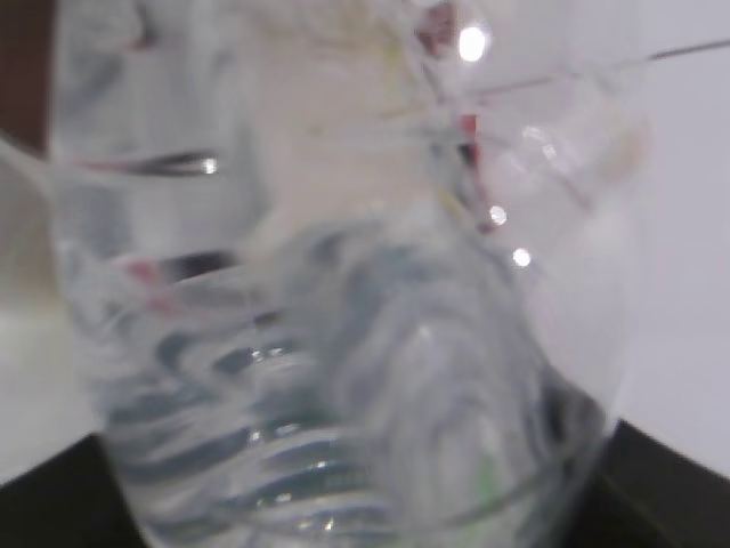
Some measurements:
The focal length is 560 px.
**Question:** checking depth order, the spot at column 660, row 183 or the spot at column 46, row 476 nearer the camera?
**Answer:** the spot at column 46, row 476

**Question:** checking depth order, the spot at column 655, row 395 or the spot at column 675, row 461 nearer the camera?
**Answer:** the spot at column 675, row 461

**Question:** checking depth order, the spot at column 64, row 410 or the spot at column 694, row 399 nearer the camera?
**Answer:** the spot at column 64, row 410

**Question:** Quick one: depth of the spot at column 702, row 395? Use inches.
**Answer:** 13.4 in

**Question:** Let me check the distance from the spot at column 64, row 410 to the spot at column 46, row 476. Use inches.
**Answer:** 7.8 in

**Question:** Between the spot at column 675, row 461 and the spot at column 655, row 395, what's the distance? Use inches.
**Answer:** 12.6 in

**Question:** how far is the spot at column 694, row 399 from the spot at column 660, row 183 in real life
Use inches.
**Answer:** 5.4 in

